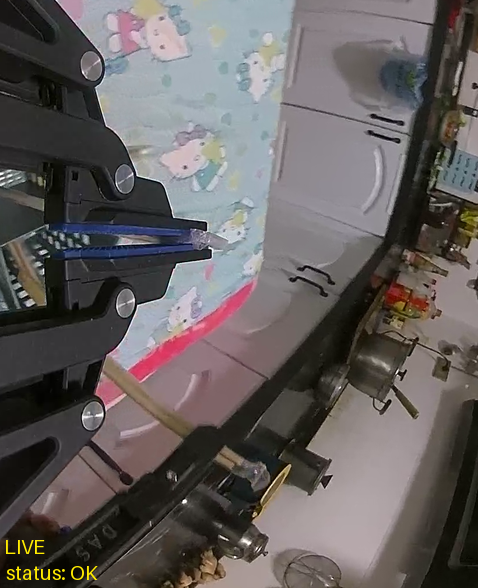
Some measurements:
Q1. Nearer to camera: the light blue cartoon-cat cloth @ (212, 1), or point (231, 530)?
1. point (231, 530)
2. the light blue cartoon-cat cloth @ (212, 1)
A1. 2

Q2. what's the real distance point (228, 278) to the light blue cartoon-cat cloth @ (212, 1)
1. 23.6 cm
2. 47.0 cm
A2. 2

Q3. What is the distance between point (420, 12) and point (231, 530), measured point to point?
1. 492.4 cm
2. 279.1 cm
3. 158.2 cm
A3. 3

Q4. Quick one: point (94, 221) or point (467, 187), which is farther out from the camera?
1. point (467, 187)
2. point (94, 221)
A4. 1

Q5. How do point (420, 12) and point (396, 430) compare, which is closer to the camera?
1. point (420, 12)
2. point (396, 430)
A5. 1

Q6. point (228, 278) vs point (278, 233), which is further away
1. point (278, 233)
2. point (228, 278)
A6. 1

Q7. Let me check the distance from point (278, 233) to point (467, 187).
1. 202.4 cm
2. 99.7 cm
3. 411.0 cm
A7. 2

